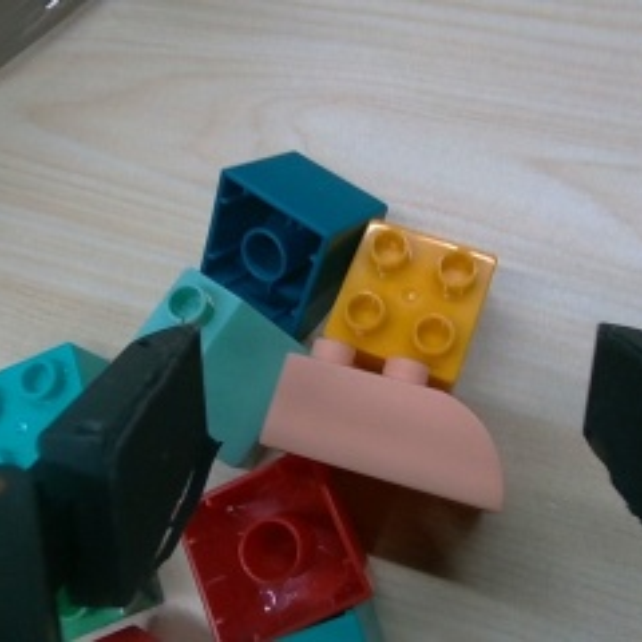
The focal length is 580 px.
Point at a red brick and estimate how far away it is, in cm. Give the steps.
Location: (276, 549)
Endpoints: (196, 578), (352, 523)
Size in pixels = sqrt((352 - 196)^2 + (578 - 523)^2) = 165 px
Real size: about 3.4 cm
Depth = focal length * real size / size in pixels = 580 * 3.4 / 165 = 12.0 cm
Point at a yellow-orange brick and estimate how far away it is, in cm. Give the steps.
Location: (410, 303)
Endpoints: (344, 283), (477, 325)
Size in pixels = sqrt((477 - 344)^2 + (325 - 283)^2) = 139 px
Real size: about 3.1 cm
Depth = focal length * real size / size in pixels = 580 * 3.1 / 139 = 12.9 cm
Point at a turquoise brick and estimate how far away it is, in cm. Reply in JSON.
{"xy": [14, 397], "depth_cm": 13.6}
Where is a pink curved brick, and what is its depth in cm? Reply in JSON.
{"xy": [381, 437], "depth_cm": 11.1}
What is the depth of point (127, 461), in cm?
6.5
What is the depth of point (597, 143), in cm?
16.0
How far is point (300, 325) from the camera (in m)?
0.141
